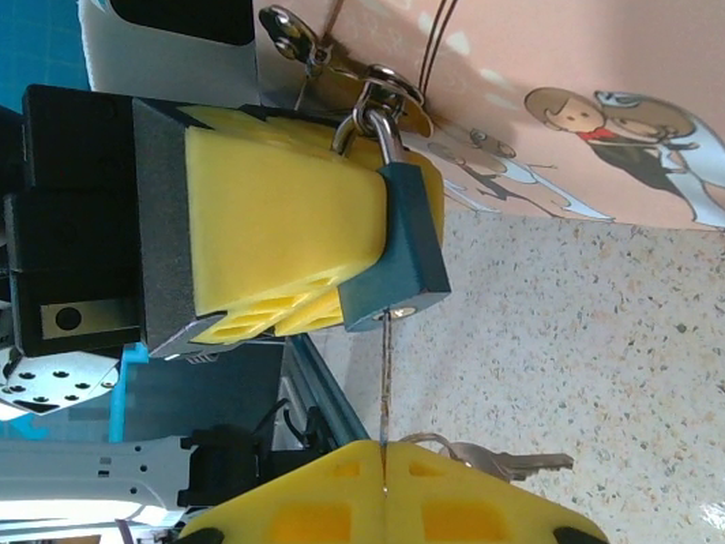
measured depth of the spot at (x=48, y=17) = 643 mm.
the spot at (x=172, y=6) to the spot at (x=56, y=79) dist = 635 mm.
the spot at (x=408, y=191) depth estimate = 92 mm.
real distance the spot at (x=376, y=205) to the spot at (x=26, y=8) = 738 mm.
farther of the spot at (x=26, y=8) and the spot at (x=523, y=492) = The spot at (x=26, y=8).
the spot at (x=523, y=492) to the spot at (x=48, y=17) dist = 773 mm.
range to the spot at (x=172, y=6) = 142 mm.
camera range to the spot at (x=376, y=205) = 92 mm.
